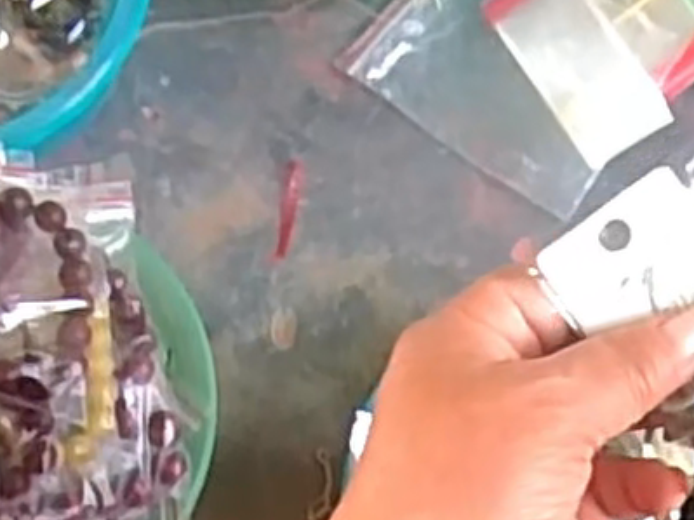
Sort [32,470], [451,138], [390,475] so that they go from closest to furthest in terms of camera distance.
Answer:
[390,475], [32,470], [451,138]

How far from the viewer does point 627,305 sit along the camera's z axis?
1.009ft

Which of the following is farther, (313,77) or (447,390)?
(313,77)

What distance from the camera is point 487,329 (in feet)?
0.977

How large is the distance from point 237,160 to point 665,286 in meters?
0.430

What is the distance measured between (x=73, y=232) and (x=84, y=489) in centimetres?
11.3

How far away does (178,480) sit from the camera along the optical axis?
0.545 meters

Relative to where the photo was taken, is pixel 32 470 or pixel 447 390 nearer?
pixel 447 390

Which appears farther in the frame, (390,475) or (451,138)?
(451,138)

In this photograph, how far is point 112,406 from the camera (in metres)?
0.524

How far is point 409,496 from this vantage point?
0.260m

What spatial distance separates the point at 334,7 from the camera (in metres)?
0.744

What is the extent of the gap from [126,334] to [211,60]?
23.4 centimetres

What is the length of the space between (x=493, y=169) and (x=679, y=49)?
0.123 meters

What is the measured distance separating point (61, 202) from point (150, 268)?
2.59 inches

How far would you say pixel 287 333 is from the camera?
25.75 inches

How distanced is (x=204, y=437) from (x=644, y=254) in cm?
30.6

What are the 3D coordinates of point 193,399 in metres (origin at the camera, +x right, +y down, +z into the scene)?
(-0.073, 0.067, 0.576)

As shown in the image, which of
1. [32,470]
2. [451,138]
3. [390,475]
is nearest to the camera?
[390,475]

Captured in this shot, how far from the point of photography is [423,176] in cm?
69.6

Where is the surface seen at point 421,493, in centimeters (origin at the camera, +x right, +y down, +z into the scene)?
(1.6, 5.1, 26.0)

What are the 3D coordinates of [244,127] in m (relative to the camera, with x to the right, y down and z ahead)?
(-0.060, -0.076, 0.713)

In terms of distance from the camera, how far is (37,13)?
2.164ft
